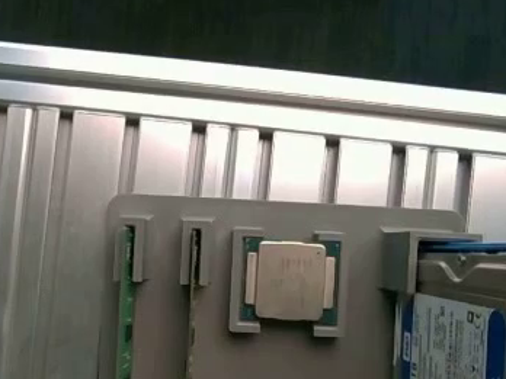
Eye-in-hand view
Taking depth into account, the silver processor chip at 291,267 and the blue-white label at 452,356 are 96 millimetres apart.
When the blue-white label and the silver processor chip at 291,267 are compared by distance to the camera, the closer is the blue-white label.
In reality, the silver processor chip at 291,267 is 39 millimetres wide.
